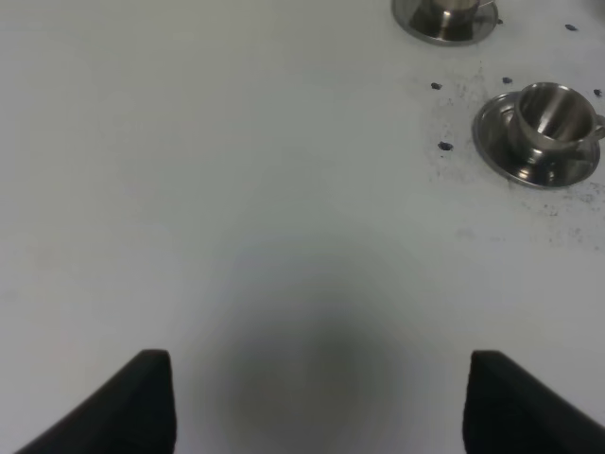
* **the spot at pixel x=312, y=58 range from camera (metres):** 0.48
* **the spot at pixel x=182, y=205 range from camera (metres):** 0.40
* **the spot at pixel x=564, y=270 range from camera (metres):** 0.39
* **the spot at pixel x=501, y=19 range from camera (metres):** 0.52
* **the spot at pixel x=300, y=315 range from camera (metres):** 0.36
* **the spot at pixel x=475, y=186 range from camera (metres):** 0.42
